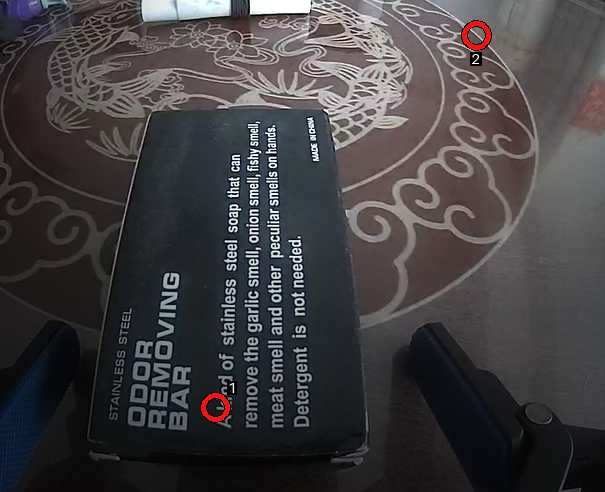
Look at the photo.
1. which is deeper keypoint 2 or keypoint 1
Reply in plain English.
For keypoint 2 versus keypoint 1, the deeper object is keypoint 2.
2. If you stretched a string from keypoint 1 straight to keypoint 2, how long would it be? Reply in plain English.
A string stretched from keypoint 1 to keypoint 2 would measure 28.2cm.
